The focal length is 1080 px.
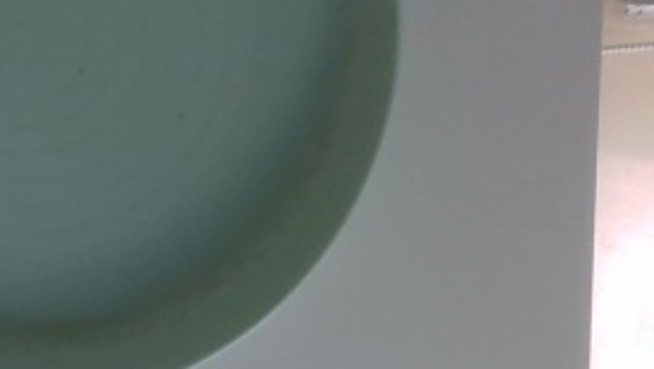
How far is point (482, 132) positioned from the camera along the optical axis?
0.931 feet

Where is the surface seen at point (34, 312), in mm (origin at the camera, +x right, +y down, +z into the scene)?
(-74, 33, 268)

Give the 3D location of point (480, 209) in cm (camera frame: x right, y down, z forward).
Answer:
(3.9, 0.7, 28.5)

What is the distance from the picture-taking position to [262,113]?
27.3 centimetres

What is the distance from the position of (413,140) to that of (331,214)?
0.106ft

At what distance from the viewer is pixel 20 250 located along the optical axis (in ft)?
0.88

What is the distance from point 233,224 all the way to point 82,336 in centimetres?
4.7

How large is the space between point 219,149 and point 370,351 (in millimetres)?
66

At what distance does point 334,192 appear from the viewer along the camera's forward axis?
0.877 feet

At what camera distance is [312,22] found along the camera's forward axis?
10.71 inches

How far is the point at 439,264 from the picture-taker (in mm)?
285

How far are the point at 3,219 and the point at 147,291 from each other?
0.04m

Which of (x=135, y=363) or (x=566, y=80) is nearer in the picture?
(x=135, y=363)

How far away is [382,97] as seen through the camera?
0.26 m

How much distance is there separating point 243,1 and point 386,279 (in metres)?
0.08

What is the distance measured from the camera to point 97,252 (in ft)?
0.89

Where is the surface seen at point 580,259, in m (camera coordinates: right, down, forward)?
(0.066, 0.020, 0.289)

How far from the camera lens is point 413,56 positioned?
0.28 m

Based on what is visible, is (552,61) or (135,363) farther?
(552,61)
